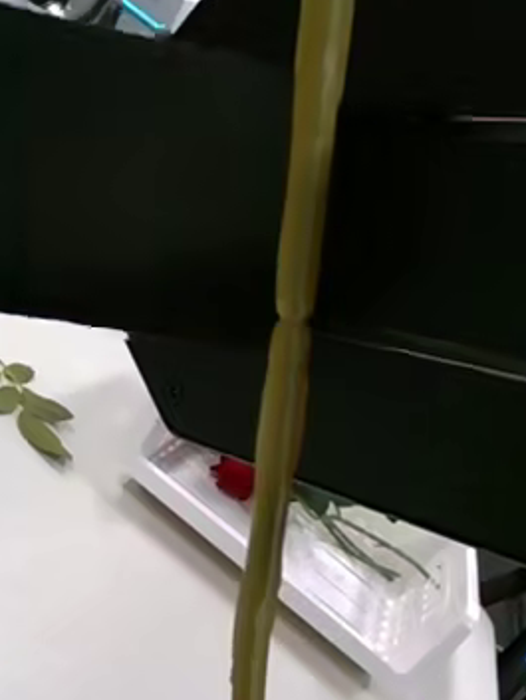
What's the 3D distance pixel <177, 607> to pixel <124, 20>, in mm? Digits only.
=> 1953
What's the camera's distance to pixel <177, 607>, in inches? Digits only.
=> 25.1
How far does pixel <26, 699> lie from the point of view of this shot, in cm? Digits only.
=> 46.7
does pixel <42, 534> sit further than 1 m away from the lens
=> No.
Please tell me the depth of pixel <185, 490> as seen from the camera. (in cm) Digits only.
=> 72.4
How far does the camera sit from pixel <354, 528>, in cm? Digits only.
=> 94.0
